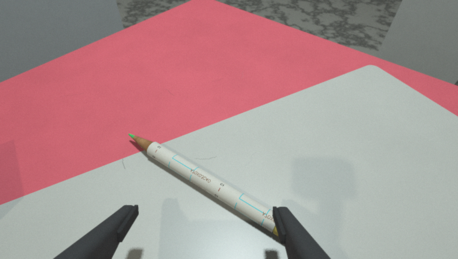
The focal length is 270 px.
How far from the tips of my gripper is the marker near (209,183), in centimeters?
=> 3.8 centimeters
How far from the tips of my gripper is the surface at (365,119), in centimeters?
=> 17.1 centimeters
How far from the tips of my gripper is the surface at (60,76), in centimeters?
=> 22.7 centimeters
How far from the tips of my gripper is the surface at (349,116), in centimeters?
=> 16.4 centimeters
